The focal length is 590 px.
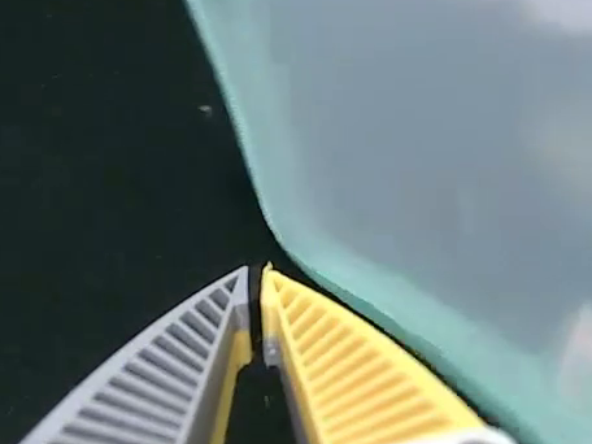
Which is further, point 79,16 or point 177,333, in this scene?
point 79,16

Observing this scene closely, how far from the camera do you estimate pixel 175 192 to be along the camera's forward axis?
0.250 meters

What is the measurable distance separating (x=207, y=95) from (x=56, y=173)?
8.3 cm

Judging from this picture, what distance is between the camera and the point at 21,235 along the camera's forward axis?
217mm

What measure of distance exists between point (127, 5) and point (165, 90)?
56mm

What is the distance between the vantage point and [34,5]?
0.889 ft

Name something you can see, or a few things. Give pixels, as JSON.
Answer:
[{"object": "pouch", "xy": [481, 111]}]

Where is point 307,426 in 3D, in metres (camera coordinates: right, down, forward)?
(0.002, 0.030, 0.090)

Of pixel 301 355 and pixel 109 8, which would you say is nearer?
pixel 301 355

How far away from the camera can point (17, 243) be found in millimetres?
215

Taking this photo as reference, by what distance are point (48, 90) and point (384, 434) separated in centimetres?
22.4

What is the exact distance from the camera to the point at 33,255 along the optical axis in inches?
8.47

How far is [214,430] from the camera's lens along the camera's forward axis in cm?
9.7

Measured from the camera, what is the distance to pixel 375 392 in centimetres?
9.0

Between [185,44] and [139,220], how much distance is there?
0.347 feet

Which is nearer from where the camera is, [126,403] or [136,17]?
[126,403]

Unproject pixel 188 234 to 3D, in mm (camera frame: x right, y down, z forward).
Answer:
(-44, 5, 243)

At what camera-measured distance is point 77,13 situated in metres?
0.278
